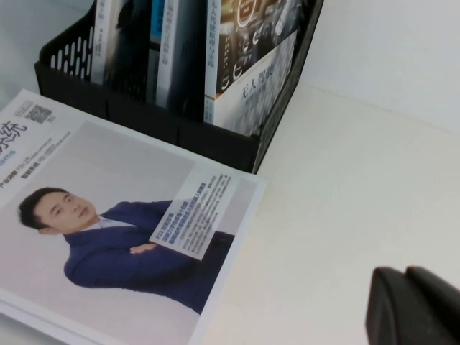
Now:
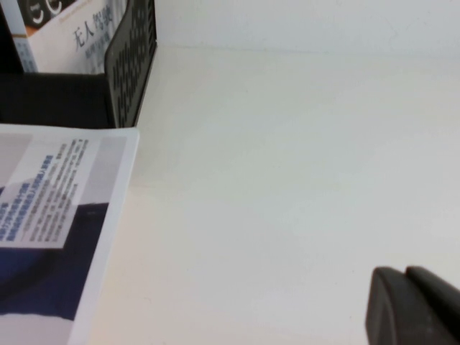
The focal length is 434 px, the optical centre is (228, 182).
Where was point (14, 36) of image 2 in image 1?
[205, 96]
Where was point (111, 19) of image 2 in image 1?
[271, 73]
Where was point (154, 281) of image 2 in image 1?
[247, 295]
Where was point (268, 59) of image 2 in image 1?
[389, 122]
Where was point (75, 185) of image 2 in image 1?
[216, 213]
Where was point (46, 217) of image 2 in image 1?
[194, 233]
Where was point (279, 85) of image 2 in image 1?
[390, 154]
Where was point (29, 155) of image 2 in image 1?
[191, 179]
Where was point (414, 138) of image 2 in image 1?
out of view
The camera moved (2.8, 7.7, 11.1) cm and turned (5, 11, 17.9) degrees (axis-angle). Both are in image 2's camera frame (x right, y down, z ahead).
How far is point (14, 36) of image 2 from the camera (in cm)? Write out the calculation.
In image 1: (205, 96)
Lens distortion: small
Corrected for the turn = (205, 96) rotated by (-5, -11, -17.9) degrees = (101, 157)
Disparity in y = 157 − 36 = 121 px
Pixels from centre = 157 − 182 = -25 px
Depth = (focal length × move down − pixels from centre × move ahead) ÷ disparity = (434 × 7.7 − (-25) × 11.1) ÷ 121 = (3341.8 − (-277.5)) ÷ 121 = 3619.3 ÷ 121 = 29.9 cm
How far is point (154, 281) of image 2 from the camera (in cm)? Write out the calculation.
In image 1: (247, 295)
Lens distortion: small
Corrected for the turn = (247, 295) rotated by (-5, -11, -17.9) degrees = (205, 338)
Disparity in y = 338 − 281 = 57 px
Pixels from centre = 338 − 182 = 156 px
Depth = (focal length × move down − pixels from centre × move ahead) ÷ disparity = (434 × 7.7 − 156 × 11.1) ÷ 57 = (3341.8 − 1731.6) ÷ 57 = 1610.2 ÷ 57 = 28.2 cm
